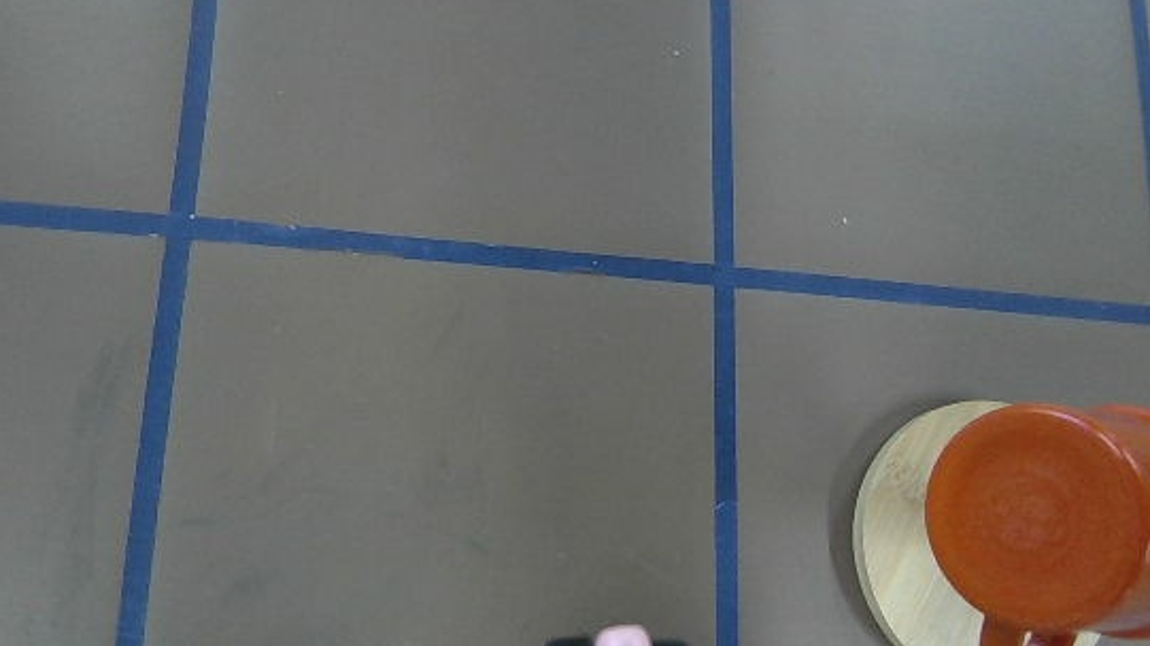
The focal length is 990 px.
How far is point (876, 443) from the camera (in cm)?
44.8
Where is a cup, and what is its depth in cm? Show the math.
Location: (1072, 517)
Edge pixels: (1037, 405), (1130, 636)
Span in the image = sqrt((1130 - 1037)^2 + (636 - 405)^2) = 249 px
Physical span: about 7.3 cm
Distance from the camera = focal length * physical span / span in the image = 990 * 7.3 / 249 = 29.0 cm
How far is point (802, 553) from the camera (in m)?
0.431
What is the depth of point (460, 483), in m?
0.409
